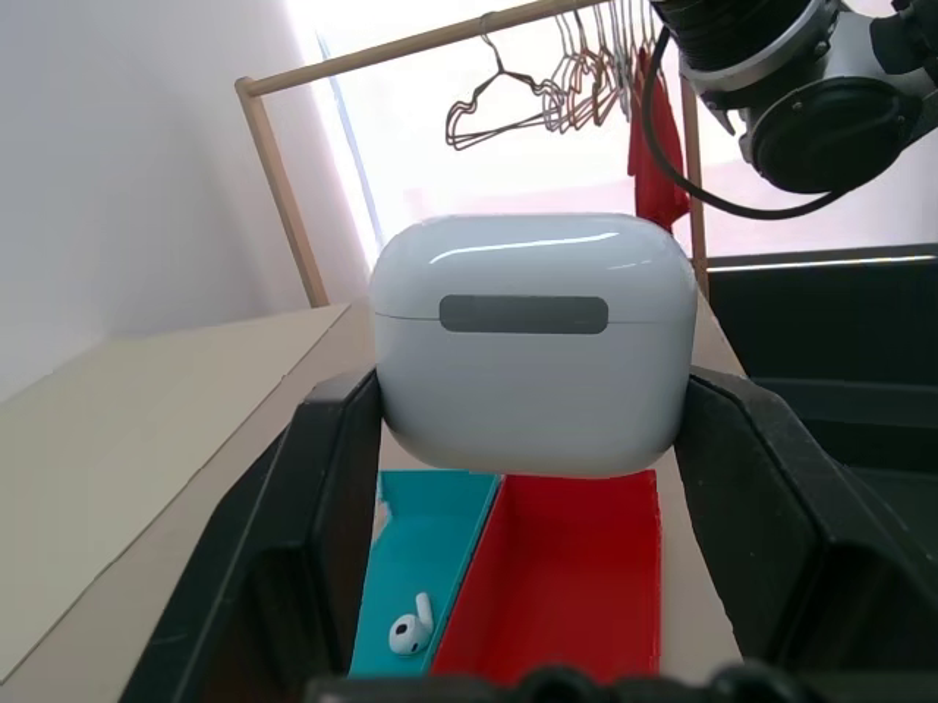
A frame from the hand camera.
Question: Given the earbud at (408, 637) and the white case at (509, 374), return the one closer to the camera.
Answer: the white case

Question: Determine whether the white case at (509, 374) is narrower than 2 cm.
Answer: no

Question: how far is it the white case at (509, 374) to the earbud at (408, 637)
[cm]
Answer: 19.3 cm

